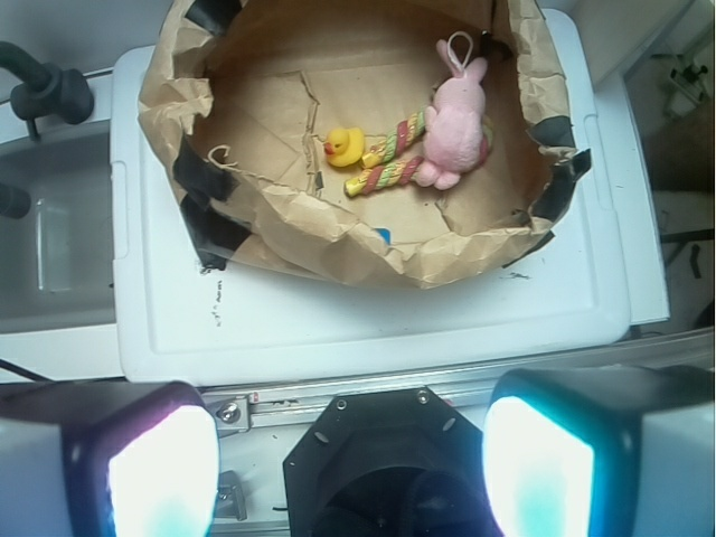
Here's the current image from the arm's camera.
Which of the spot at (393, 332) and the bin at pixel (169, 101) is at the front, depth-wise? bin at pixel (169, 101)
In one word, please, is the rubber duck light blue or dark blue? Yellow
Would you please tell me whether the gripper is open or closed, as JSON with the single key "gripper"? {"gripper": "open"}
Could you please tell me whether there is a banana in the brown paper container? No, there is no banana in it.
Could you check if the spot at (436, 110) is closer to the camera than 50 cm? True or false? true
